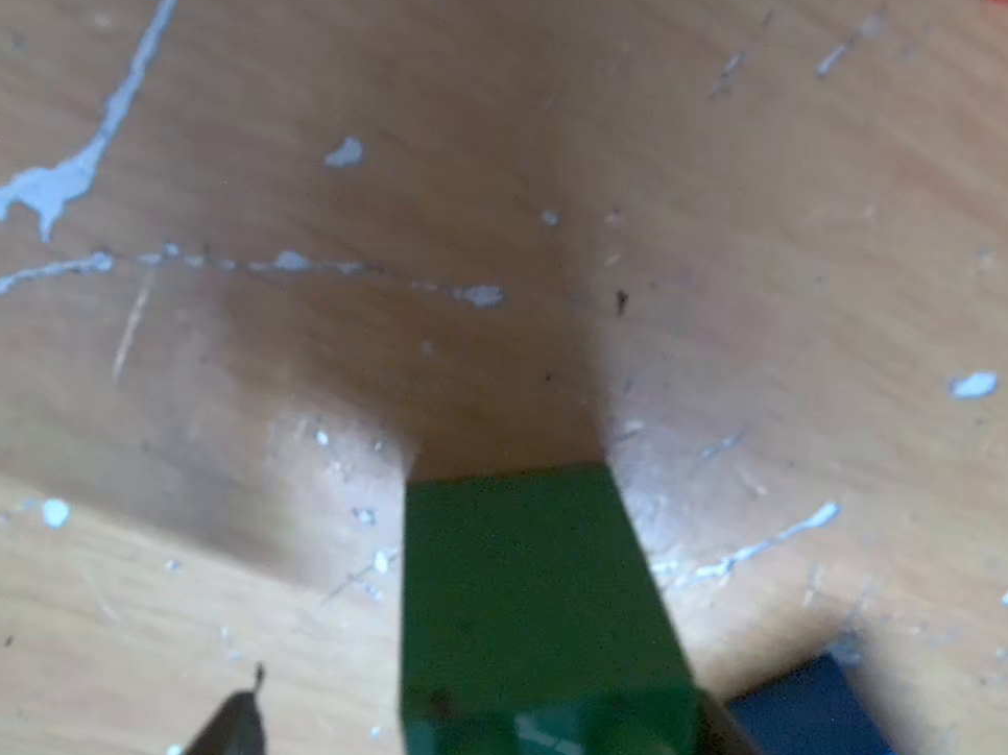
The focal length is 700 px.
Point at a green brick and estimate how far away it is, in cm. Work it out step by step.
Position in the image: (544, 663)
Endpoints: (401, 710), (690, 679)
Size in pixels = √((690 − 401)² + (710 − 679)²) = 291 px
Actual size ≈ 3.1 cm
Distance = focal length × actual size / size in pixels = 700 × 3.1 / 291 = 7.5 cm
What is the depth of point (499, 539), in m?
0.096
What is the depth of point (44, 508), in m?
0.106
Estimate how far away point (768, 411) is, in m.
0.106
